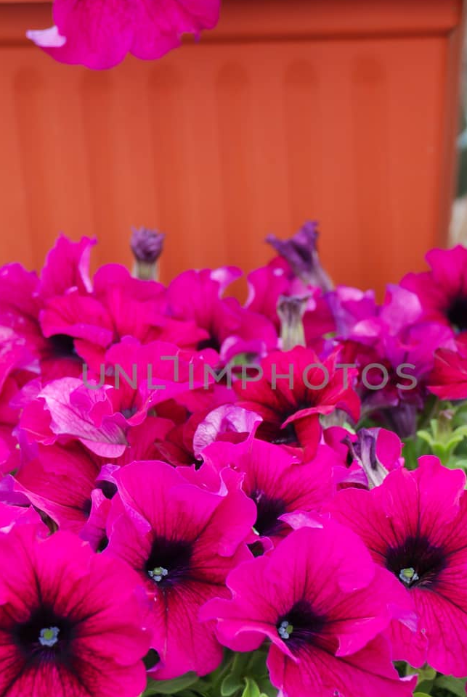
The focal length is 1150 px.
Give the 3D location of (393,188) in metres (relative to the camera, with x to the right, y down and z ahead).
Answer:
(0.12, -0.12, 0.86)

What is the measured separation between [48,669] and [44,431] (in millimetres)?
133

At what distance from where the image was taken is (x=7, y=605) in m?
0.47

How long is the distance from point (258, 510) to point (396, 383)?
0.16 metres

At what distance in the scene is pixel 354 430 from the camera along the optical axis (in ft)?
2.12

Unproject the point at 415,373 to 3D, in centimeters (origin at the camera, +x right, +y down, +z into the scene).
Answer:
(10, 1, 66)

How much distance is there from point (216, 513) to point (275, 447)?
0.05 meters

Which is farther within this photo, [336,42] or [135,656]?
[336,42]

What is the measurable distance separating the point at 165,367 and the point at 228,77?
1.02ft

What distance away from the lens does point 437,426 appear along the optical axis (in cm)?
68

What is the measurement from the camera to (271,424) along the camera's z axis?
60 cm

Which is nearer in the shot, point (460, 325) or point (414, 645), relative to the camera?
point (414, 645)

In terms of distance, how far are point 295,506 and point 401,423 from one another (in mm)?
164

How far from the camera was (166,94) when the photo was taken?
2.78 ft

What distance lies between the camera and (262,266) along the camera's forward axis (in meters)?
0.85

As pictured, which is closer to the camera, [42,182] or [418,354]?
[418,354]

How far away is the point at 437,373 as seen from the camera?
0.65 metres

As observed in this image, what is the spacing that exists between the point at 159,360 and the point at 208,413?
0.04 metres

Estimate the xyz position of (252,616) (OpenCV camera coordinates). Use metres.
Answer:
(0.01, 0.11, 0.48)

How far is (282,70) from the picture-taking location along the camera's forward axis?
32.5 inches

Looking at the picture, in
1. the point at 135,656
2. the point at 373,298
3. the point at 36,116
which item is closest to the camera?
the point at 135,656

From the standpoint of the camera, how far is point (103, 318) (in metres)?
0.67

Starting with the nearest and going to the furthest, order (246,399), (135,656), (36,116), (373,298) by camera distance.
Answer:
1. (135,656)
2. (246,399)
3. (373,298)
4. (36,116)
